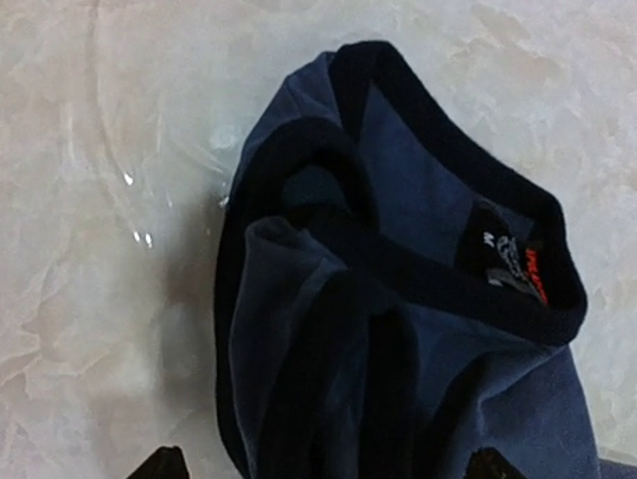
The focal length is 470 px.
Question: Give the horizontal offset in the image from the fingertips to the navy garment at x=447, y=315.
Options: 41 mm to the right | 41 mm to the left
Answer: 41 mm to the right

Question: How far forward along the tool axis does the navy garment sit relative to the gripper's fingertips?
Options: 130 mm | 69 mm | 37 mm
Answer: 69 mm

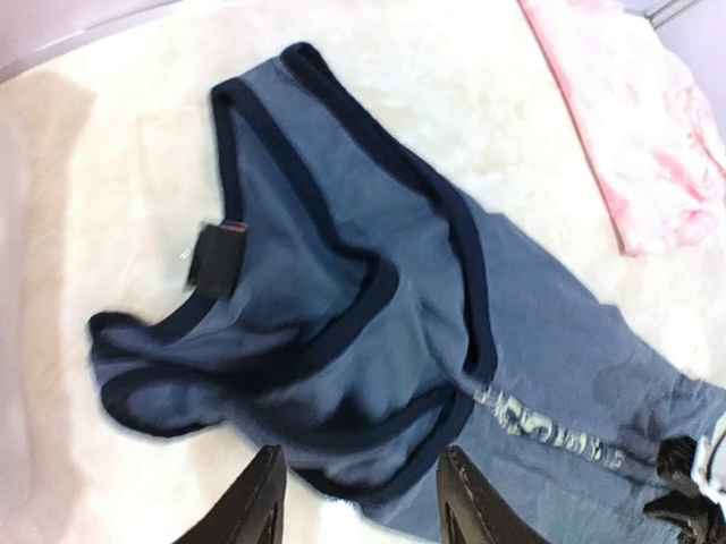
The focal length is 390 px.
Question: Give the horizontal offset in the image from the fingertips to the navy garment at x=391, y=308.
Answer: 18 mm to the right

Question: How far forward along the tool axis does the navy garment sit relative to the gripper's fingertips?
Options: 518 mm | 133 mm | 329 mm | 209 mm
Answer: 133 mm

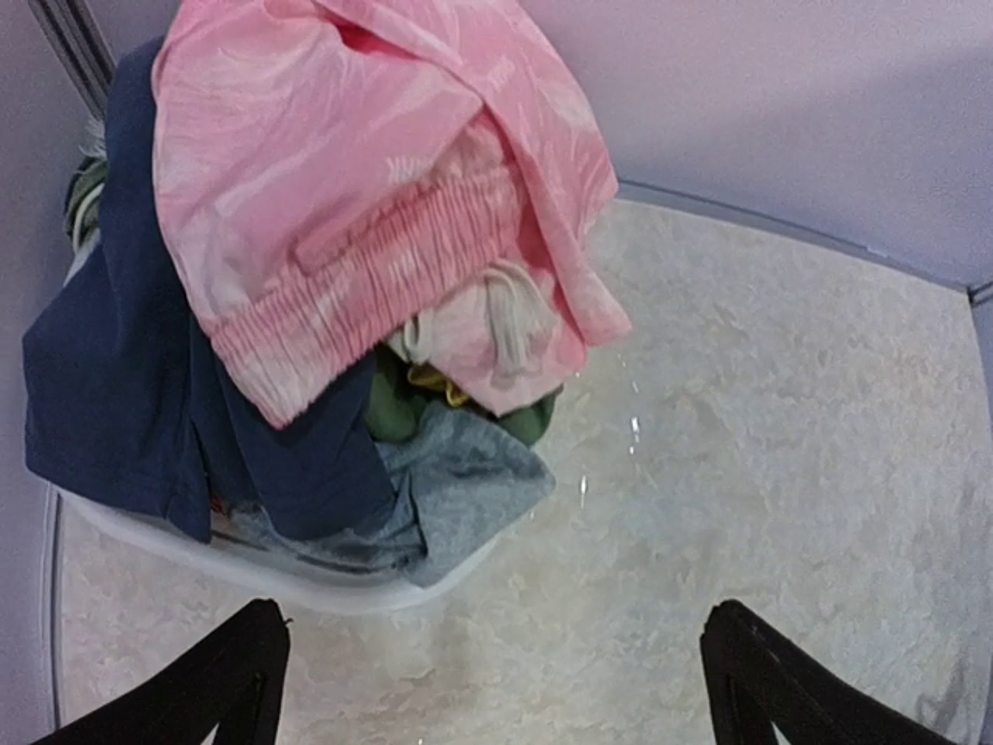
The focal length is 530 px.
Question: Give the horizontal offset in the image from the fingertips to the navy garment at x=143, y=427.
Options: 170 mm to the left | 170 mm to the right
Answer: 170 mm to the left

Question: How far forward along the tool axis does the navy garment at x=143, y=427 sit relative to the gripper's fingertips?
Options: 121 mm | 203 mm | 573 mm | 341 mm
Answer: 121 mm

